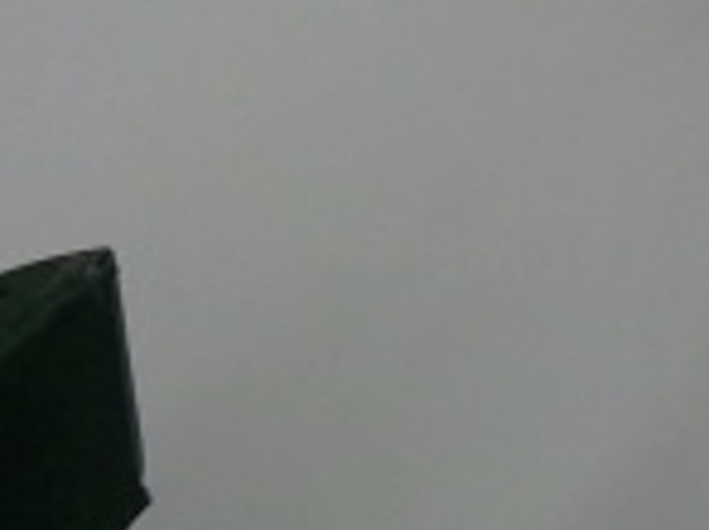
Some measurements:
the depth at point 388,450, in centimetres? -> Roughly 22.5 cm.
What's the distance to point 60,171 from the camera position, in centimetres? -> Roughly 30.1 cm.
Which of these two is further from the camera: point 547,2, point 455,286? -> Point 547,2.
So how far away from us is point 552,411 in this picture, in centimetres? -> Roughly 22.5 cm.
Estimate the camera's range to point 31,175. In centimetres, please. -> Roughly 30.0 cm.
